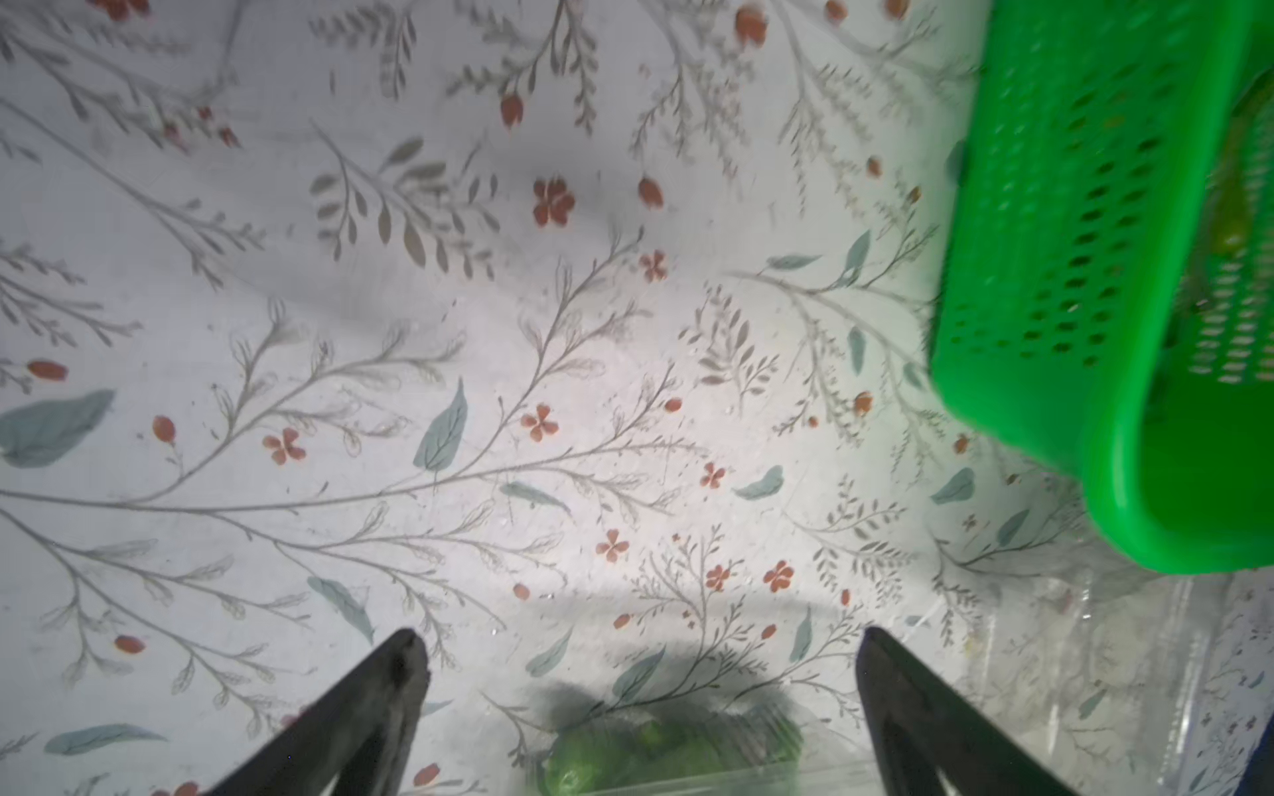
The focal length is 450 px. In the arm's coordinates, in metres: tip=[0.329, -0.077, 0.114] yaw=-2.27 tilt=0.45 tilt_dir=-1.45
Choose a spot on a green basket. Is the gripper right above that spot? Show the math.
Green basket: at (1112, 81)
Where the gripper would land: (562, 491)
Offset right in the image ≈ 0.188 m
Offset up in the image ≈ 0.144 m
Image right, in the arm's axes = (cos(yaw), sin(yaw)) = (cos(-2.27), sin(-2.27)) = (-0.644, -0.765)
Image up, in the arm's axes = (-sin(yaw), cos(yaw)) = (0.765, -0.644)
Move = offset right × image right + offset up × image up = 0.188 × (-0.644, -0.765) + 0.144 × (0.765, -0.644) = (-0.011, -0.237) m
Target = tip + move = (0.329, -0.077) + (-0.011, -0.237) = (0.318, -0.314) m
Length of the move = √((-0.011)² + (-0.237)²) = 0.237 m
Lined up (within 0.02 m)? 0.237 ≥ 0.02, so no
